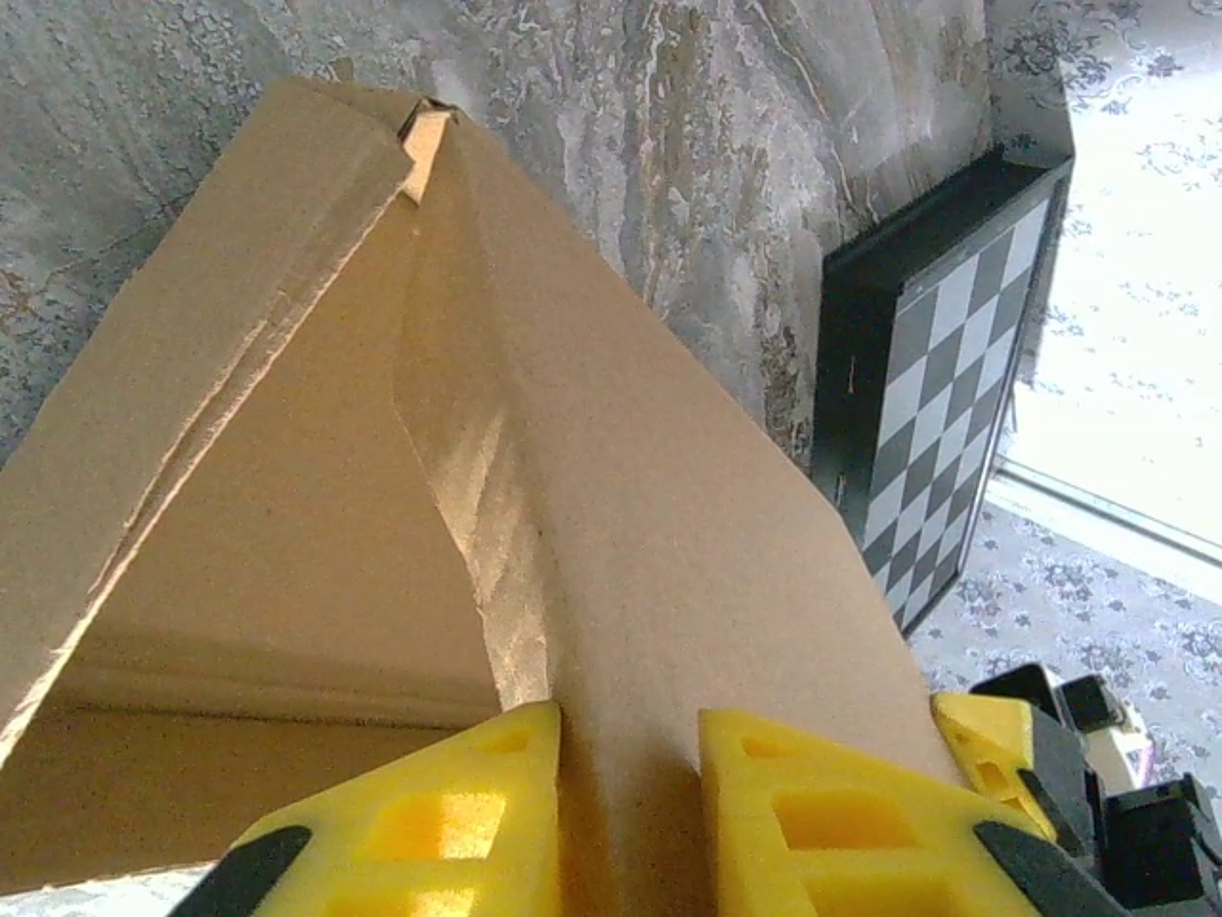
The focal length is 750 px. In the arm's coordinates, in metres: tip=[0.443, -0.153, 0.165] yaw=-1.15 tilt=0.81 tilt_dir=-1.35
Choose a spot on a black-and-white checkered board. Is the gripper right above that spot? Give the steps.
Black-and-white checkered board: pixel (951, 342)
Where the gripper would land: (630, 741)
Offset right in the picture ≈ 0.349 m
Offset up in the picture ≈ -0.094 m (as if seen from straight overhead; perspective puts the point's pixel above the landing spot)
Picture right, in the arm's axes = (cos(yaw), sin(yaw)) = (cos(-1.15), sin(-1.15)) = (0.408, -0.913)
Picture up, in the arm's axes = (-sin(yaw), cos(yaw)) = (0.913, 0.408)
Move = offset right × picture right + offset up × picture up = 0.349 × (0.408, -0.913) + (-0.094) × (0.913, 0.408) = (0.057, -0.357) m
Target = tip + move = (0.443, -0.153) + (0.057, -0.357) = (0.500, -0.510) m
Length of the move = √(0.057² + (-0.357)²) = 0.362 m
Lined up (within 0.02 m)? 0.362 ≥ 0.02, so no
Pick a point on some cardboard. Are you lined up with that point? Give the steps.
Cardboard: pixel (375, 459)
Where the gripper would land: (630, 741)
Offset right in the picture ≈ 0.036 m (as if seen from straight overhead; perspective puts the point's pixel left of the landing spot)
Offset up in the picture ≈ -0.038 m (as if seen from straight overhead; perspective puts the point's pixel above the landing spot)
Picture right, in the arm's axes = (cos(yaw), sin(yaw)) = (cos(-1.15), sin(-1.15)) = (0.408, -0.913)
Picture up, in the arm's axes = (-sin(yaw), cos(yaw)) = (0.913, 0.408)
Move = offset right × picture right + offset up × picture up = 0.036 × (0.408, -0.913) + (-0.038) × (0.913, 0.408) = (-0.020, -0.048) m
Target = tip + move = (0.443, -0.153) + (-0.020, -0.048) = (0.423, -0.201) m
Length of the move = √((-0.020)² + (-0.048)²) = 0.052 m
Lined up (within 0.02 m)? 0.052 ≥ 0.02, so no
